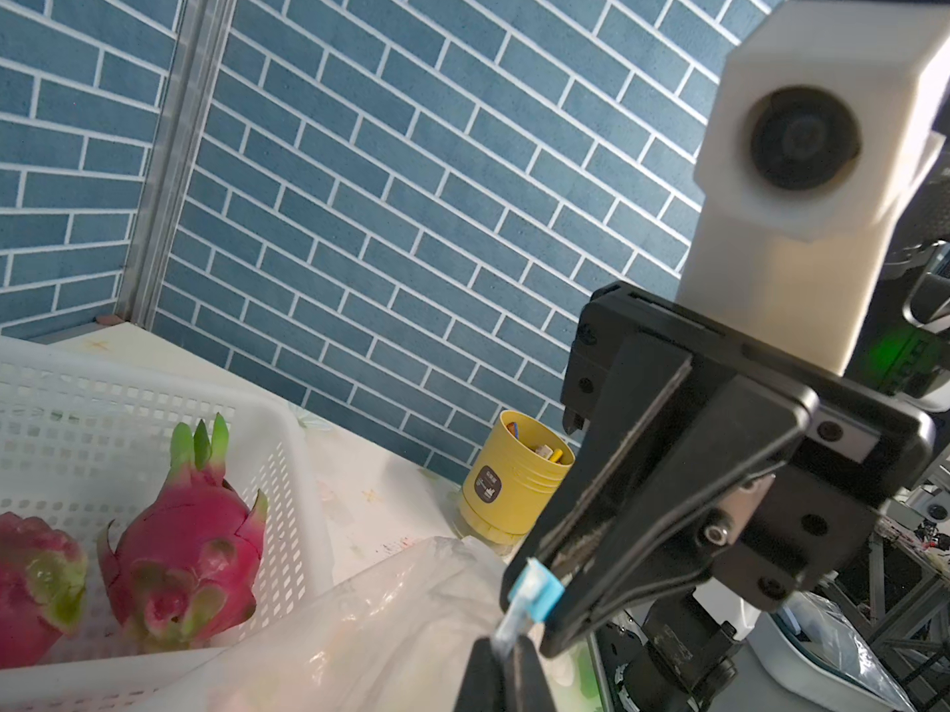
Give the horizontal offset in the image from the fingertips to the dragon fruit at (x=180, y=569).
The horizontal offset in the image from the tool tip to the dragon fruit at (x=180, y=569) is 0.197 m left.

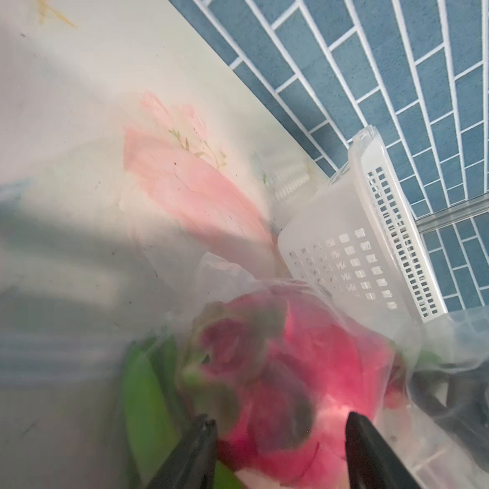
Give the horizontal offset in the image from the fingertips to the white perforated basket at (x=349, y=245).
The horizontal offset in the image from the tool tip to the white perforated basket at (x=349, y=245) is 0.056 m right.

